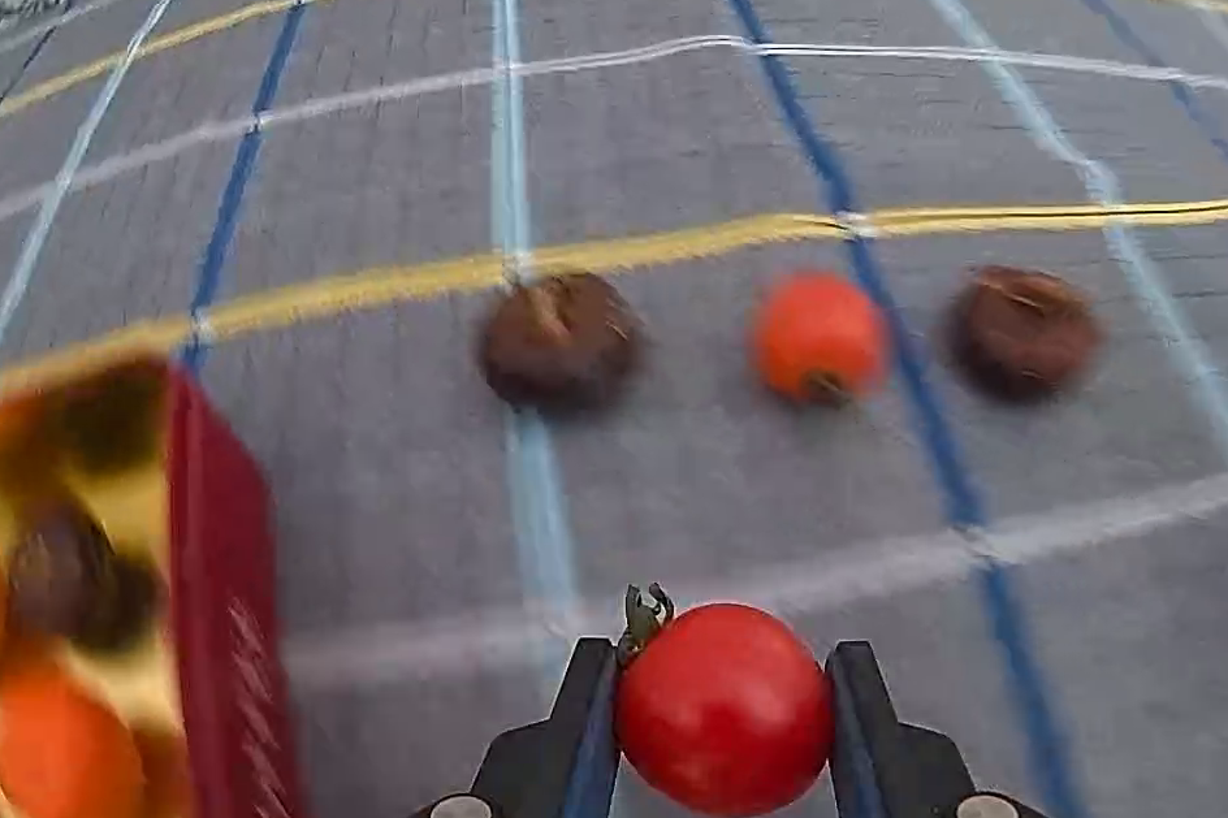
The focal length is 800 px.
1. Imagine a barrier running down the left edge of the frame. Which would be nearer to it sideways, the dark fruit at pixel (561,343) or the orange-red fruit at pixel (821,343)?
The dark fruit.
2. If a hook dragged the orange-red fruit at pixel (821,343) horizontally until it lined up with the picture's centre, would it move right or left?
Left.
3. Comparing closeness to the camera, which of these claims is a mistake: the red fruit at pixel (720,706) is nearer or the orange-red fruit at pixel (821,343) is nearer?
The orange-red fruit is nearer.
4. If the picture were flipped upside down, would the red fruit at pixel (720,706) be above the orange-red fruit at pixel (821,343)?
Yes.
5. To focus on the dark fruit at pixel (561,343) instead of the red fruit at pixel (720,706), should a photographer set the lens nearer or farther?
Farther.
